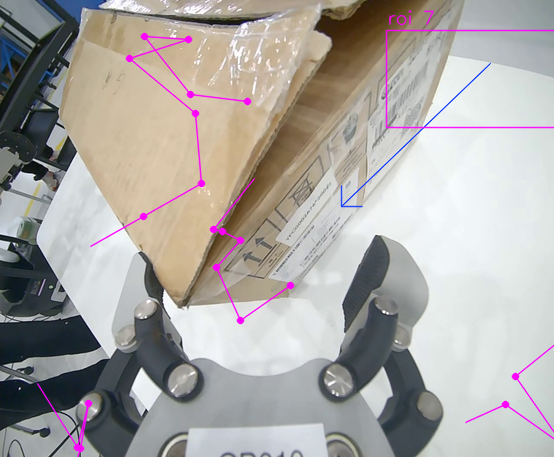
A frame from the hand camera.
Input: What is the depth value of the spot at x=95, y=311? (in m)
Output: Approx. 0.348 metres
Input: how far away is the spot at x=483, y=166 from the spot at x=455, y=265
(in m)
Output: Approx. 0.107 metres
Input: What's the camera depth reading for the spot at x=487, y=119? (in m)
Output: Approx. 0.204 metres
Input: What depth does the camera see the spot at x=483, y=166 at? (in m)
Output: Approx. 0.197 metres
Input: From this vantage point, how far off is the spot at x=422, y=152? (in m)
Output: Approx. 0.222 metres
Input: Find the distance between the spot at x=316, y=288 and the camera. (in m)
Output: Approx. 0.231 metres
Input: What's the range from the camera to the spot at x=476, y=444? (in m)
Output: Approx. 0.153 metres
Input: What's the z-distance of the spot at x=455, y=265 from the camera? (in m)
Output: Approx. 0.189 metres
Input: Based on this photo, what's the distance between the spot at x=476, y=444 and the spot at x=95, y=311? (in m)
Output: Approx. 0.510 metres
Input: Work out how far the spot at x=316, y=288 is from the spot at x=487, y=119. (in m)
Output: Approx. 0.264 metres
